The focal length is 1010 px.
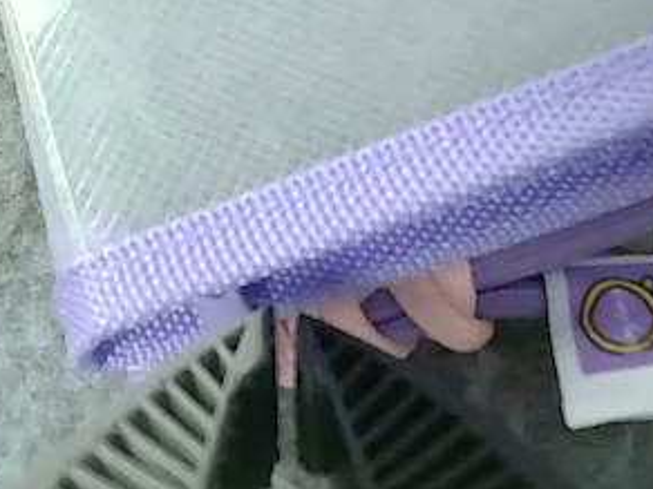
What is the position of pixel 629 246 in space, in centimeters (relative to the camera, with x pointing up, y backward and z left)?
(0.0, -15.0, -4.5)

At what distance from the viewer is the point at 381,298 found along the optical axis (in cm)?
14.8

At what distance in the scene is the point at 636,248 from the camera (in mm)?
151

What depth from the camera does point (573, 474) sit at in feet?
0.48

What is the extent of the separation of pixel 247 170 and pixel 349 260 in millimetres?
35

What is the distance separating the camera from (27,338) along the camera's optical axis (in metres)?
0.16

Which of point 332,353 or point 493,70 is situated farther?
point 493,70

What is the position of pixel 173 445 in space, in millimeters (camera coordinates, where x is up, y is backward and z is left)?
(-20, -102, 15)

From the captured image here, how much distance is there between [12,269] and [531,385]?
85 millimetres

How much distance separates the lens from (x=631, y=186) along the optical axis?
0.446ft

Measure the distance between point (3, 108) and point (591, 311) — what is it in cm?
10.3

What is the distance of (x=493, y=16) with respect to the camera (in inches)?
6.37

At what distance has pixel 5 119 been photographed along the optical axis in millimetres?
172

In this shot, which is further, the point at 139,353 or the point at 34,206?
the point at 34,206

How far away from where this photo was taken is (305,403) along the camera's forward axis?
0.398 ft

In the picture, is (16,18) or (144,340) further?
(16,18)

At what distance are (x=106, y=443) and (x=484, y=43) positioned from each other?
9.2 cm

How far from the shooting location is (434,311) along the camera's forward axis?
0.15 m

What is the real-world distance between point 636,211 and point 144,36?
0.09 m

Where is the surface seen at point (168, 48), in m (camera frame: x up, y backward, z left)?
(0.033, -0.170, 0.027)

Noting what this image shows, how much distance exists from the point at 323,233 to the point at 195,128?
50 millimetres
